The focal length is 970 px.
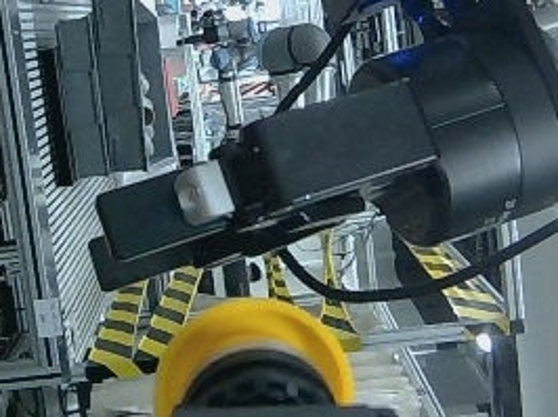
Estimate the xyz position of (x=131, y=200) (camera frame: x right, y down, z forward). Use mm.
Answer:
(-46, -3, 301)

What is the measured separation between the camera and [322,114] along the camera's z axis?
30.4 cm

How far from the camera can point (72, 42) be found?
209.0 centimetres

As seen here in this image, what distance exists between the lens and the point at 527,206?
0.358 m

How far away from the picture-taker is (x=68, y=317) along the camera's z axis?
79.57 inches

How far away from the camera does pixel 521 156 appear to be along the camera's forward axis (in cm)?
34.1

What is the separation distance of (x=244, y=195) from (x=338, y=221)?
0.040 metres

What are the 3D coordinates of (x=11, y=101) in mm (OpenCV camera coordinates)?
(-524, -209, 1863)

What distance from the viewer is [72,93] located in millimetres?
2095

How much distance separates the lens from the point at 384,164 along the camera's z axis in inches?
12.20

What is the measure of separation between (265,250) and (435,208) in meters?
0.061

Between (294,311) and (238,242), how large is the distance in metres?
0.149

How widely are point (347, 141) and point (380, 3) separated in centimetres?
10.0

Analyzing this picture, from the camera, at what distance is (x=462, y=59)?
341 mm

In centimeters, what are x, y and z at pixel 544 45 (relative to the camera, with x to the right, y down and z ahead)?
(9.3, -5.8, 34.8)

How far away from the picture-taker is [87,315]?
2.241 m
